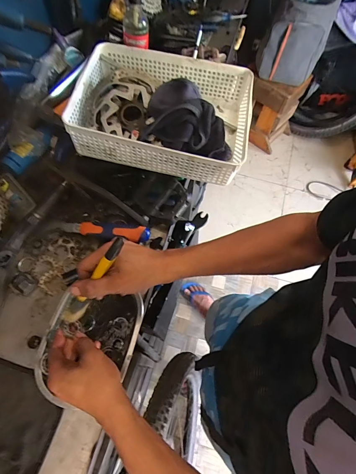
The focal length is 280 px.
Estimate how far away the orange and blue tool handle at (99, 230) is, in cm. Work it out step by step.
Opposite edges: (48, 227), (150, 235)
Physical size parallel to the image plane ≈ 21.2 cm
Size in pixels = √((150 − 48)² + (235 − 227)²) = 102 px
Distance from the camera = focal length × physical size ÷ size in pixels = 280 × 21.2 ÷ 102 = 58.2 cm
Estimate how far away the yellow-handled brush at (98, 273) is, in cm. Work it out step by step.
Opposite edges: (123, 238), (66, 323)
Physical size parallel to the image plane ≈ 14.3 cm
Size in pixels = √((123 − 66)² + (323 − 238)²) = 102 px
Distance from the camera = focal length × physical size ÷ size in pixels = 280 × 14.3 ÷ 102 = 39.3 cm
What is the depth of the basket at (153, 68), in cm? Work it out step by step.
Opposite edges: (69, 99), (248, 136)
Physical size parallel to the image plane ≈ 36.8 cm
Size in pixels = √((248 − 69)² + (136 − 99)²) = 183 px
Distance from the camera = focal length × physical size ÷ size in pixels = 280 × 36.8 ÷ 183 = 56.3 cm
